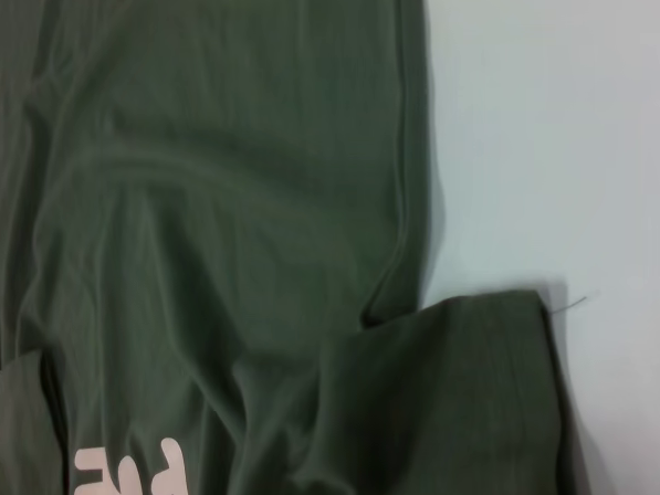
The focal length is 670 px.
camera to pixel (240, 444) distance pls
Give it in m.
0.287 metres
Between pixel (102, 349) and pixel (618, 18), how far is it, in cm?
31.0 centimetres
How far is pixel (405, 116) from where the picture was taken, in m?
0.250 metres
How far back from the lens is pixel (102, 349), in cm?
38.4 centimetres
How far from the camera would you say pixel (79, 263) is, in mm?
420 millimetres
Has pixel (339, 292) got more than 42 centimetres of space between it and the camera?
Nope
